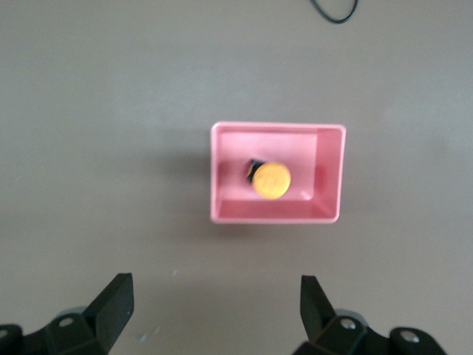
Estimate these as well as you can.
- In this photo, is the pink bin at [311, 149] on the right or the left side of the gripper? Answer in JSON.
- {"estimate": "right"}
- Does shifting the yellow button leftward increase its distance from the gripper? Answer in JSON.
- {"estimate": false}
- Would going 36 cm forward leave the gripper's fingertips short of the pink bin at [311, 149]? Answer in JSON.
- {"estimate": false}
